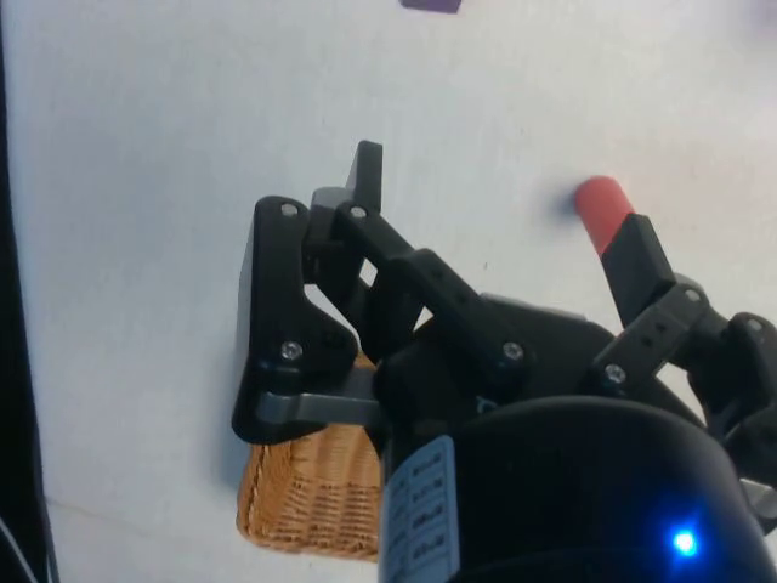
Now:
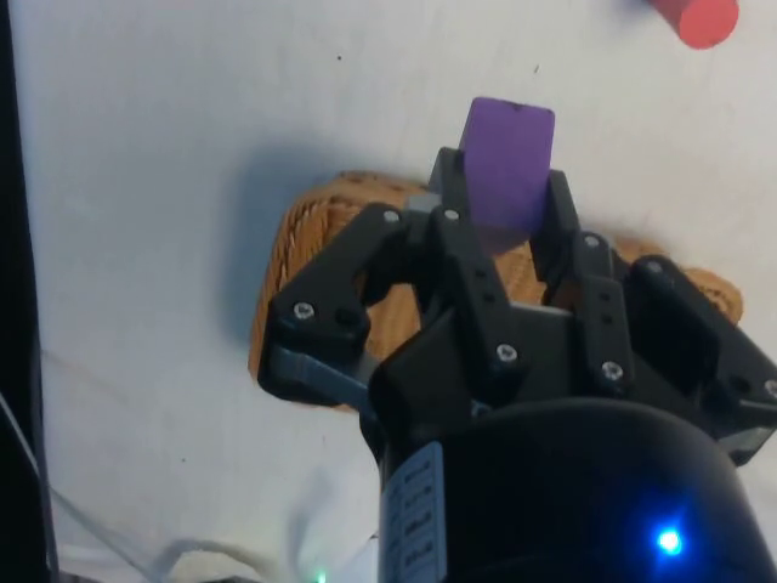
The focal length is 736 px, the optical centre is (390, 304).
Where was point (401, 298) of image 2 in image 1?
hidden
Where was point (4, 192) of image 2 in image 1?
[14, 374]
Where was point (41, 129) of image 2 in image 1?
[49, 325]
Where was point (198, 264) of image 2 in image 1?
[191, 425]
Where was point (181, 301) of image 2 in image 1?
[175, 455]
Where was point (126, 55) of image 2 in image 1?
[126, 268]
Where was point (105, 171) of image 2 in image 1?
[106, 356]
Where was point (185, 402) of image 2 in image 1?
[179, 536]
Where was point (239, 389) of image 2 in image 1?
[230, 524]
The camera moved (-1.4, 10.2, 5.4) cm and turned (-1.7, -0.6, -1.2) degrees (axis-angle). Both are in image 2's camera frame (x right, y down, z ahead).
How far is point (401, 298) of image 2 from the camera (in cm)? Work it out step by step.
Match in image 1: hidden, so can't triangulate
Depth ≈ 53.2 cm
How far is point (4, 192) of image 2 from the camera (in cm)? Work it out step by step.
Match in image 1: (14, 374)
Lens distortion: small
With the camera's turn undone = (14, 374) rotated by (1.7, 0.6, 1.2) degrees = (23, 344)
Parallax in y = 344 - 192 = 152 px
Pixels from centre = 344 - 304 = 40 px
Depth = (focal length * move down - pixels from centre * move ahead) / parallax = (736 * 10.2 - 40 * 5.4) / 152 = (7507.2 - 216) / 152 = 7291.2 / 152 = 48.0 cm
